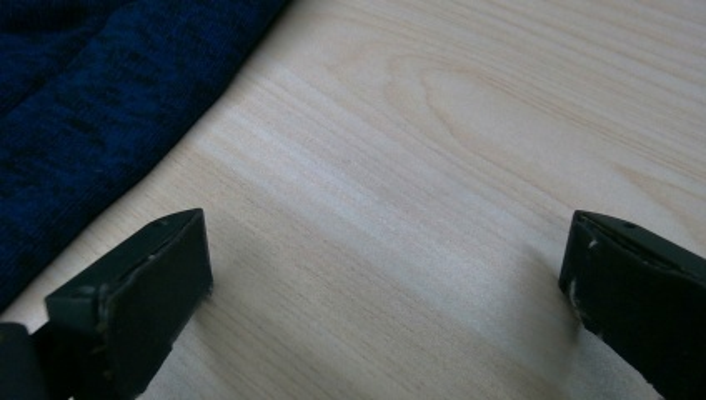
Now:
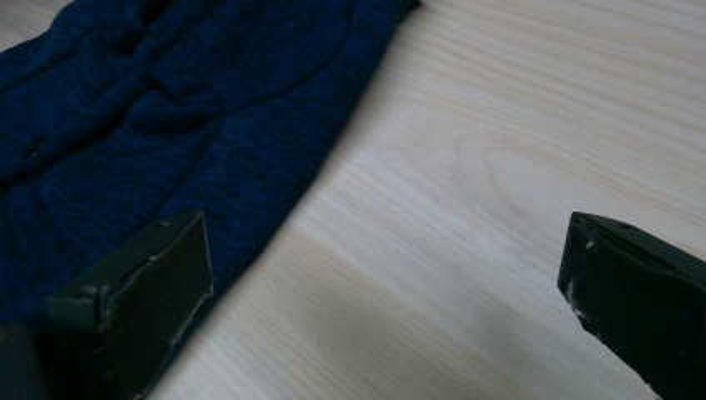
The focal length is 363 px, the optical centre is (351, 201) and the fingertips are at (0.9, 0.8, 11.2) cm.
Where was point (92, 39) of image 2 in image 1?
out of view
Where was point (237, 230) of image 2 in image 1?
[113, 144]
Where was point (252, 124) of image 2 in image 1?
[141, 18]
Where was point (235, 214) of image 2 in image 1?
[112, 124]
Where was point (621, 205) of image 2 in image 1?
[564, 129]
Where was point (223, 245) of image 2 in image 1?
[94, 162]
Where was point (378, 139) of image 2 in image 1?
[302, 56]
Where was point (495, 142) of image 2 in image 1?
[432, 63]
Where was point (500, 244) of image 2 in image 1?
[435, 165]
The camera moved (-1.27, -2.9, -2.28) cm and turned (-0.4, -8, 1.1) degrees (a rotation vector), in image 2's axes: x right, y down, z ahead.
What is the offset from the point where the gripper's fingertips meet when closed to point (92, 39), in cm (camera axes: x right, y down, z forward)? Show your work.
Same point in image 1: out of view, so can't triangulate
Estimated depth ≈ 19.9 cm
Right of the camera ≈ -14.4 cm
Down from the camera ≈ -9.0 cm
From the fingertips = (right, down, depth) - fingertips = (-14.4, -9.0, 19.9) - (0.9, 0.8, 11.2) = (-15.3, -9.8, 8.7) cm
Would the fingertips close on that exact spot? no
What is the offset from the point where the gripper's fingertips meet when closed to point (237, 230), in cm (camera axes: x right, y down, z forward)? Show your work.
Same point in image 1: (113, 144)
Lens distortion: small
Corrected for the turn = (113, 144) rotated by (0.4, 8, -1.1) degrees = (179, 150)
Parallax in y = 150 - 230 = -80 px
Pixels from centre = 150 - 201 = -51 px
Depth = (focal length * move down - pixels from centre * move ahead) / parallax = (363 * (-2.9) - (-51) * (-2.28)) / (-80) = (-1052.7 - 116.28) / (-80) = -1168.98 / (-80) = 14.6 cm
Right of the camera = (x - centre x) * depth / focal length = (237 - 351) * 14.6 / 363 = -4.6 cm
Down from the camera = (y - centre y) * depth / focal length = (230 - 201) * 14.6 / 363 = 1.2 cm
From the fingertips = (right, down, depth) - fingertips = (-4.6, 1.2, 14.6) - (0.9, 0.8, 11.2) = (-5.5, 0.4, 3.4) cm
Would the fingertips close on that exact spot? no
